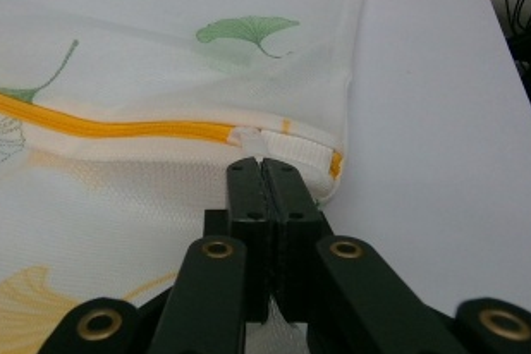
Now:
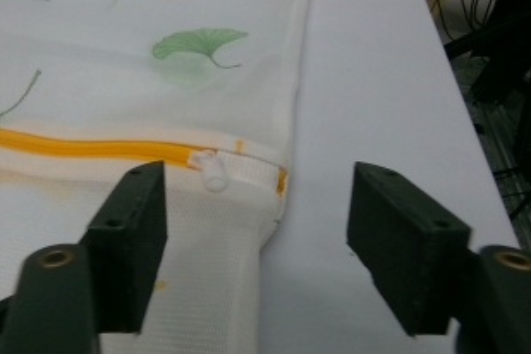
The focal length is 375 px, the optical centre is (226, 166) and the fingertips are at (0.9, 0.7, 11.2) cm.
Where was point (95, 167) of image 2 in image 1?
[132, 147]
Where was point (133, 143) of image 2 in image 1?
[172, 123]
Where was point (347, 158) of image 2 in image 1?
[408, 159]
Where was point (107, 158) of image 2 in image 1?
[145, 138]
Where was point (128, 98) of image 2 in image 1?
[170, 83]
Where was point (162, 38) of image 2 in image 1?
[207, 24]
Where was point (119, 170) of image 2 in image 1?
[158, 150]
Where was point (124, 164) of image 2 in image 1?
[163, 142]
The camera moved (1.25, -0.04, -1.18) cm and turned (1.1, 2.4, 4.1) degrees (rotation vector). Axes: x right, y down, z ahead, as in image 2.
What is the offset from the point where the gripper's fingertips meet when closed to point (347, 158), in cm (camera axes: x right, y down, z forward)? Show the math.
Match in image 1: (408, 159)
Lens distortion: small
Corrected for the turn = (408, 159) rotated by (-1.1, -2.4, -4.1) degrees = (388, 154)
Disparity in x = 388 − 347 = 41 px
Pixels from centre = 388 − 226 = 162 px
Depth = (focal length × move right − pixels from centre × move ahead) ÷ disparity = (375 × 1.25 − 162 × (-1.18)) ÷ 41 = (468.75 − (-191.16)) ÷ 41 = 659.91 ÷ 41 = 16.1 cm
Right of the camera = (x − centre x) × depth ÷ focal length = (347 − 226) × 16.1 ÷ 375 = 5.2 cm
Down from the camera = (y − centre y) × depth ÷ focal length = (158 − 166) × 16.1 ÷ 375 = -0.3 cm
Offset = (right, down, depth) − fingertips = (5.2, -0.3, 16.1) − (0.9, 0.7, 11.2) = (4.3, -1.0, 4.9) cm
Would closing now pinch that exact spot? no
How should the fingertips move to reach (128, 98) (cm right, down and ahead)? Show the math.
Match in image 1: (170, 83)
Lens distortion: small
Corrected for the turn = (170, 83) rotated by (-1.1, -2.4, -4.1) degrees = (149, 95)
Disparity in x = 149 − 128 = 21 px
Pixels from centre = 149 − 226 = -77 px
Depth = (focal length × move right − pixels from centre × move ahead) ÷ disparity = (375 × 1.25 − (-77) × (-1.18)) ÷ 21 = (468.75 − 90.86) ÷ 21 = 377.89 ÷ 21 = 18.0 cm
Right of the camera = (x − centre x) × depth ÷ focal length = (128 − 226) × 18.0 ÷ 375 = -4.7 cm
Down from the camera = (y − centre y) × depth ÷ focal length = (98 − 166) × 18.0 ÷ 375 = -3.3 cm
Offset = (right, down, depth) − fingertips = (-4.7, -3.3, 18.0) − (0.9, 0.7, 11.2) = (-5.6, -4.0, 6.8) cm
Would closing now pinch that exact spot? no
